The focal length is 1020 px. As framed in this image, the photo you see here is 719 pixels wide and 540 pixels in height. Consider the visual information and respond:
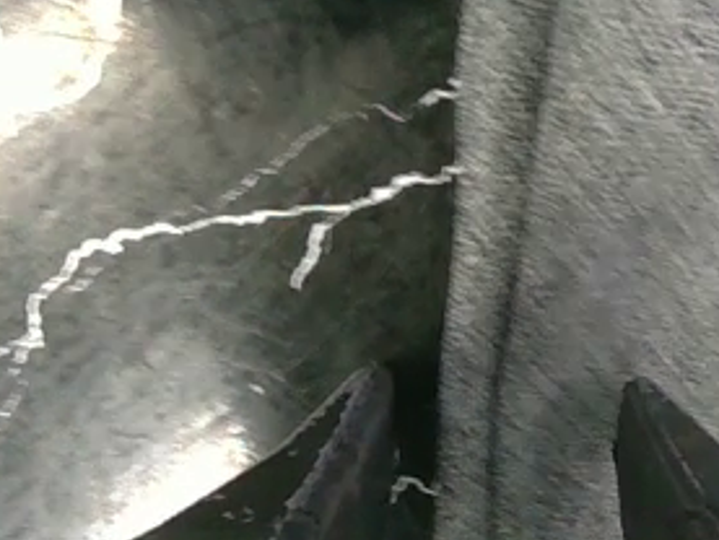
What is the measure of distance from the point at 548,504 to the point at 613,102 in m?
0.061

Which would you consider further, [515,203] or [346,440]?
[515,203]

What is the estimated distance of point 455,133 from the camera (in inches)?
5.90

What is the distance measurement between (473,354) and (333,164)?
0.035 m

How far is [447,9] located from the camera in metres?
0.148

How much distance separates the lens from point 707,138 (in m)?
0.143

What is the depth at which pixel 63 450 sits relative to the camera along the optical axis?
15.7 cm

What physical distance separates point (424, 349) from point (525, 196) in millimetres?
28

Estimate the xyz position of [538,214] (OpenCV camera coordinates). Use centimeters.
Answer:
(2.6, -0.8, 14.6)

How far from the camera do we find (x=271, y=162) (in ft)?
0.497

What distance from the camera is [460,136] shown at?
0.482 ft

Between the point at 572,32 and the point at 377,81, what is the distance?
29 mm

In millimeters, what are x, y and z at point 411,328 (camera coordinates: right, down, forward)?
(8, 9, 154)

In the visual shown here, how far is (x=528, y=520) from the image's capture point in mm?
152

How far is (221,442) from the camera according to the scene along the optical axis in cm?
15.6

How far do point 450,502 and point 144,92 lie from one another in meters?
0.075

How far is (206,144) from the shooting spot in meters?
0.151

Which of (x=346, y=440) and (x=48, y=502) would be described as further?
(x=48, y=502)

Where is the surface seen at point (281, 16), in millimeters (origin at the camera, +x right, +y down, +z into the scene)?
(-11, -36, 149)

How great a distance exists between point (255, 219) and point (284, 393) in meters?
0.026

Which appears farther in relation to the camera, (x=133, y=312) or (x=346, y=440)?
(x=133, y=312)
